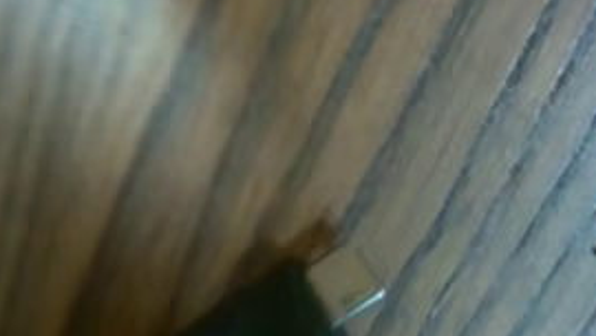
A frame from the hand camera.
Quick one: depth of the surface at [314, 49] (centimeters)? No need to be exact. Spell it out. eight centimetres
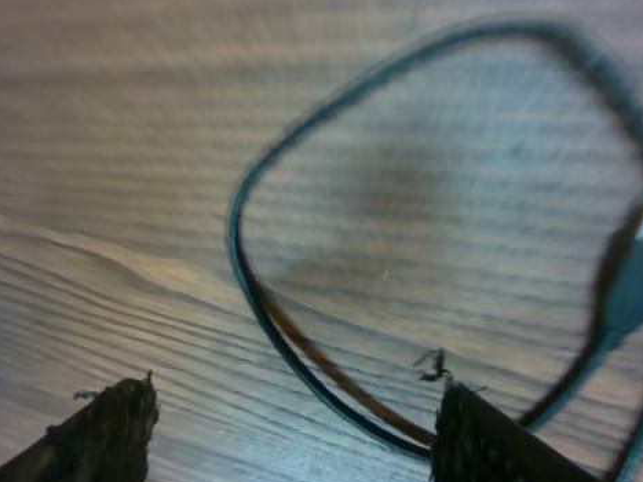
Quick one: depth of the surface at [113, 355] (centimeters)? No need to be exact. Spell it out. eighteen centimetres
